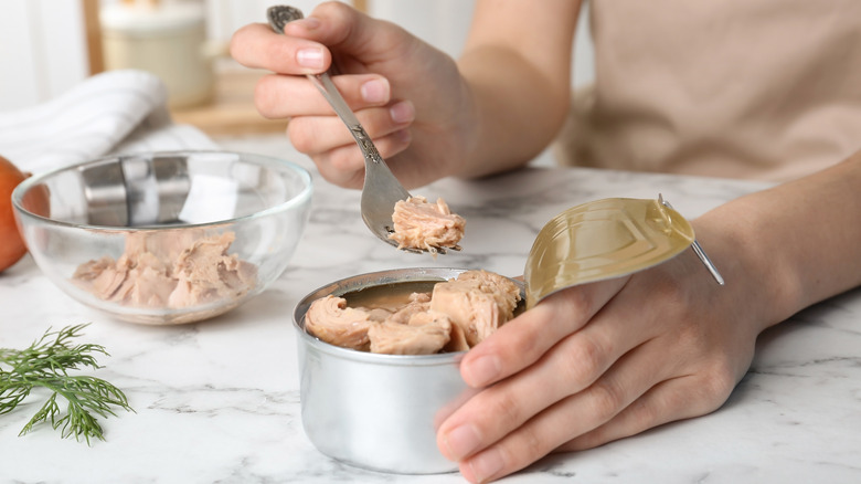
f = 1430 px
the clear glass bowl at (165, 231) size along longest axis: 13 centimetres.
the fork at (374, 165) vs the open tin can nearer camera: The open tin can.
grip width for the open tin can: 9 centimetres.
